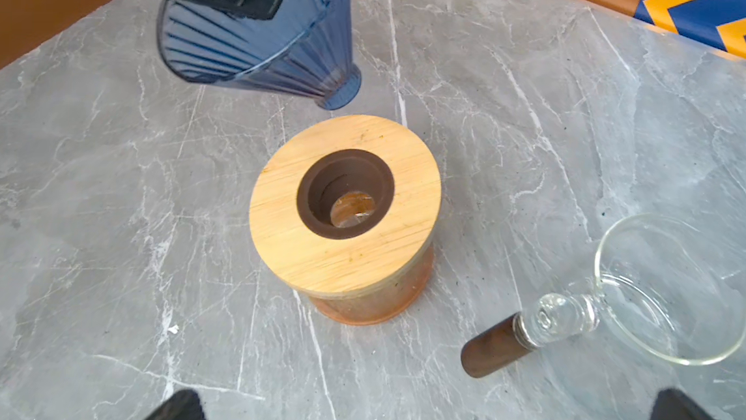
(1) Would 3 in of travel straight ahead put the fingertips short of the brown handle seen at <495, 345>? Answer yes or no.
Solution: Yes.
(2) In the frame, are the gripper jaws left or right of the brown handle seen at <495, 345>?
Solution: Left.
